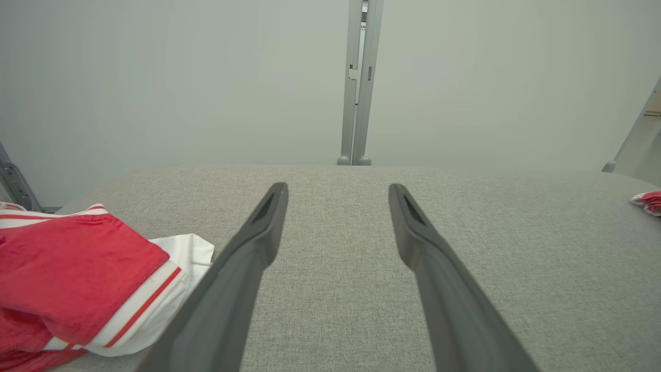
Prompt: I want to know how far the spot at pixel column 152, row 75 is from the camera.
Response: 63.2 centimetres

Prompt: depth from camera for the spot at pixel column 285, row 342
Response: 18.7 centimetres

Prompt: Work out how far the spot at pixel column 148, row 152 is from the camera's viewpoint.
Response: 73.2 centimetres

